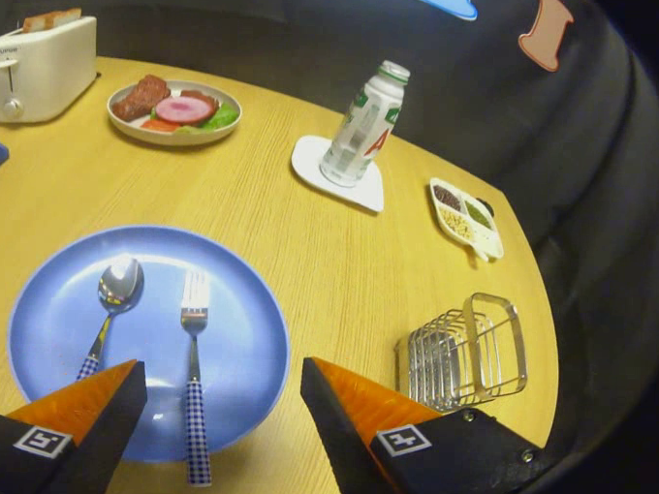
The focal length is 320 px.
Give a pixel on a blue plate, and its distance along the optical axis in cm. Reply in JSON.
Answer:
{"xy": [57, 334], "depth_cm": 15.7}

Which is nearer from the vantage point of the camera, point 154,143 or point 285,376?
point 285,376

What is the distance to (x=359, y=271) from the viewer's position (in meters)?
0.34

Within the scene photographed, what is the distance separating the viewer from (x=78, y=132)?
30.3cm

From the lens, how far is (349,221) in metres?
0.40

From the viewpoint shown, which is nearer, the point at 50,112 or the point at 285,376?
the point at 285,376

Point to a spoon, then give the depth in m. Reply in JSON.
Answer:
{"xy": [111, 297], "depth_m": 0.192}

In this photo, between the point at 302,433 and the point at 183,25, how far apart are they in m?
0.82

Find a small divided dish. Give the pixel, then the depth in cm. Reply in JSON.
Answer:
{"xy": [465, 217], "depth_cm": 53.0}

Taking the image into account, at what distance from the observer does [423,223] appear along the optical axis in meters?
0.47

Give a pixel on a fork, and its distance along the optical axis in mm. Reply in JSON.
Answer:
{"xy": [193, 363], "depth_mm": 196}

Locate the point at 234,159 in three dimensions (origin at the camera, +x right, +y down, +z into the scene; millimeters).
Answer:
(-120, -133, 389)

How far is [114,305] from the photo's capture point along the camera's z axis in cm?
19.3

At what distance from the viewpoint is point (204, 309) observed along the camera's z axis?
0.23 metres

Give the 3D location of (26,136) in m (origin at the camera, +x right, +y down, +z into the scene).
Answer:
(-0.394, -0.182, 0.258)

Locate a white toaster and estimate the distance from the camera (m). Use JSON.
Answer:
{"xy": [40, 68], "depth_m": 0.210}

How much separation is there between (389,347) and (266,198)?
23.2 centimetres

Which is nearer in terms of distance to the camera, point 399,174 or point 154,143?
point 154,143

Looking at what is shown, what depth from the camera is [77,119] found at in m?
0.32

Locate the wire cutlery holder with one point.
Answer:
(463,354)

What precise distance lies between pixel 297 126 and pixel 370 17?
32.4cm

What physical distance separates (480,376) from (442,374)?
0.10 meters

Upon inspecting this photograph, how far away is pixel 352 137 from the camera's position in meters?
0.38
